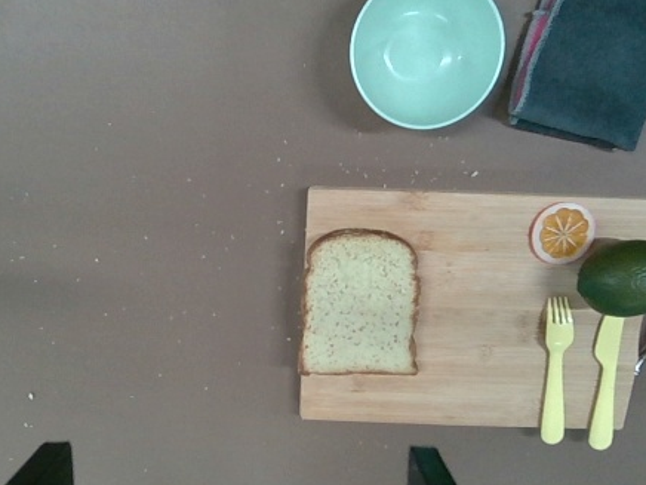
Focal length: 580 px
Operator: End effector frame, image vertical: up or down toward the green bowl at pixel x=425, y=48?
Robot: up
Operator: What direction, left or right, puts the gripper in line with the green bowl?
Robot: right
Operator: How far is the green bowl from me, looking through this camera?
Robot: 18.9 in
